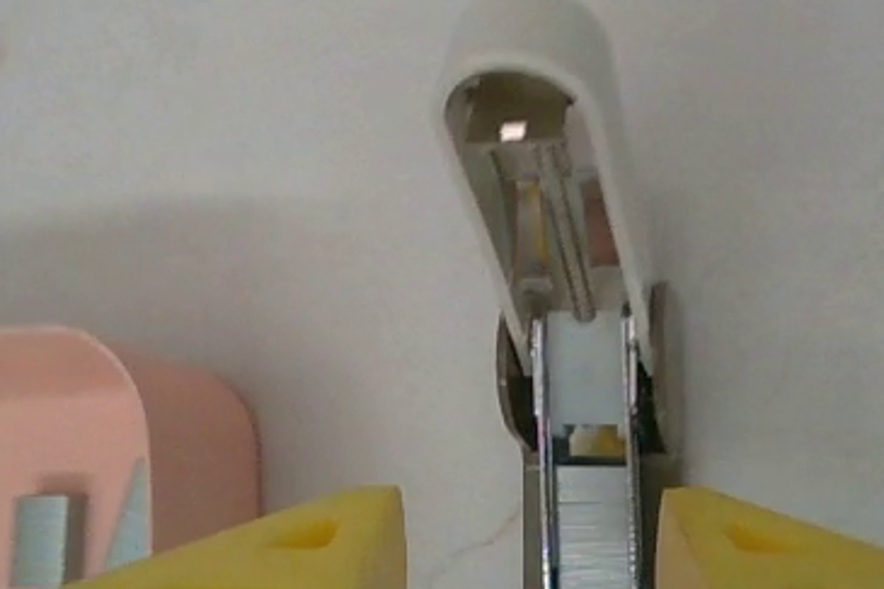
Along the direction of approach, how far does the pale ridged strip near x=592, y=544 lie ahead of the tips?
Still 4.1 centimetres.
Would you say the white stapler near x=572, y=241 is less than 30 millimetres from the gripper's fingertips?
No.
